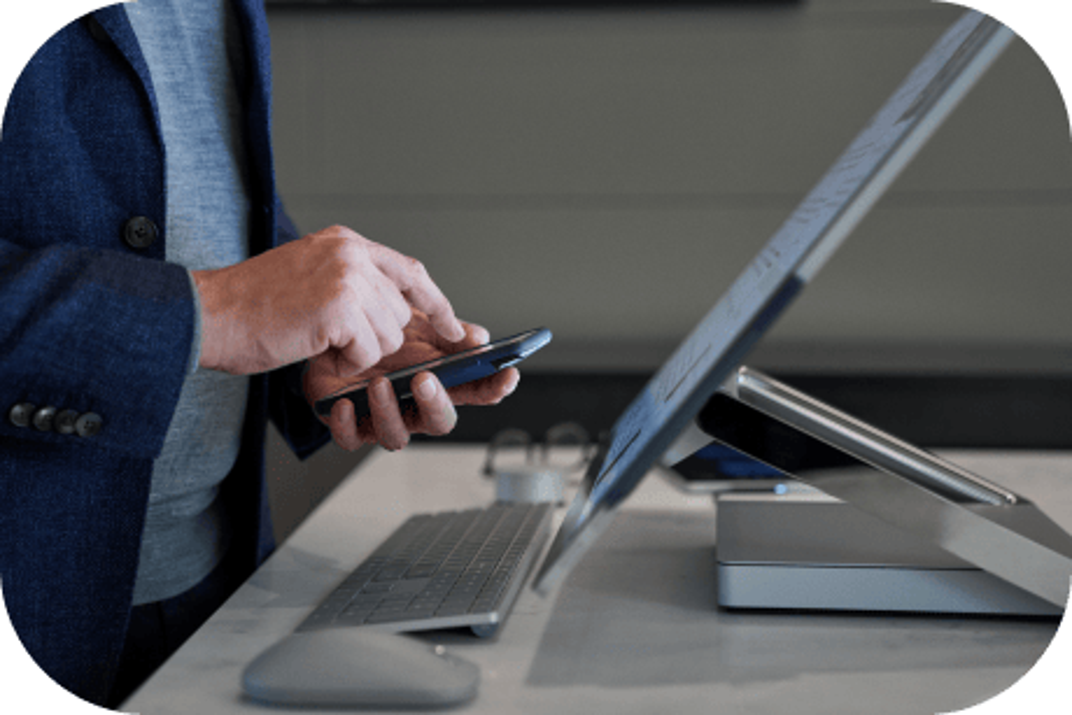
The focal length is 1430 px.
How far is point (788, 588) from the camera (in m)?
0.867
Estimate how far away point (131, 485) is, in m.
0.955
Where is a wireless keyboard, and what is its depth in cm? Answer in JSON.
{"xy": [441, 571], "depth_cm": 91.3}
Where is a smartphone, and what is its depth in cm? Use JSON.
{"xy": [443, 371], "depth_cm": 95.5}
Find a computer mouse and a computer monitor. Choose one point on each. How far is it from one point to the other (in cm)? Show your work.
Computer mouse: pixel (360, 671), depth ≈ 75.4 cm
Computer monitor: pixel (772, 280), depth ≈ 70.4 cm
Difference across the image ≈ 29.3 cm
Depth difference = 75.4 - 70.4 = 5.0 cm
Distance = √(difference across the image² + depth difference²) = √(29.3² + 5.0²) = 29.7 cm
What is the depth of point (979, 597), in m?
0.853
